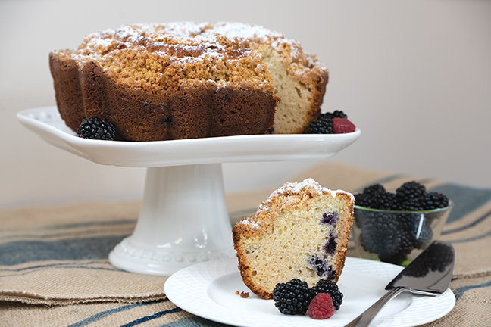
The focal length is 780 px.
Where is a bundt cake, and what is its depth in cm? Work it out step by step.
Pixel: (188, 81)
Opposite edges: (54, 79), (324, 83)
Span in pixels = √((324 - 54)² + (83 - 79)²) = 270 px
Physical span ≈ 22.3 cm
Depth = focal length · physical span / span in pixels = 780 · 22.3 / 270 = 64.4 cm
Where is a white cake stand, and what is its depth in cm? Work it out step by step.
Pixel: (181, 185)
Opposite edges: (20, 122), (357, 137)
Span in pixels = √((357 - 20)² + (137 - 122)²) = 337 px
Physical span ≈ 30.9 cm
Depth = focal length · physical span / span in pixels = 780 · 30.9 / 337 = 71.5 cm
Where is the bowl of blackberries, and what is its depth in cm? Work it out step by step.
Pixel: (398, 222)
Opposite edges: (353, 235), (452, 203)
Span in pixels = √((452 - 353)² + (235 - 203)²) = 104 px
Physical span ≈ 9.6 cm
Depth = focal length · physical span / span in pixels = 780 · 9.6 / 104 = 72.0 cm
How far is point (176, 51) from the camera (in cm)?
63.1
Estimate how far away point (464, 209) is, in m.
0.91
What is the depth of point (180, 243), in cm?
71.1
